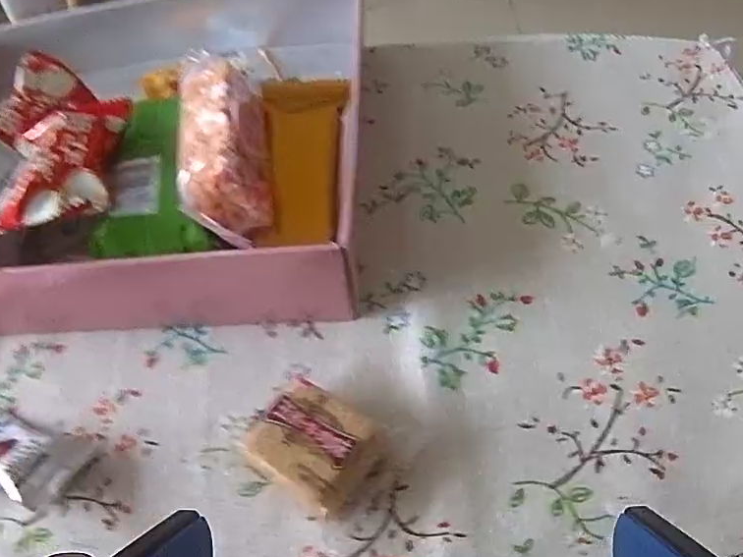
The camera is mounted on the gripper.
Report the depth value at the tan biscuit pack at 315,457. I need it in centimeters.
24.2 centimeters.
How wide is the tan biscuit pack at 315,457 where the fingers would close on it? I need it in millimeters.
43 millimeters.
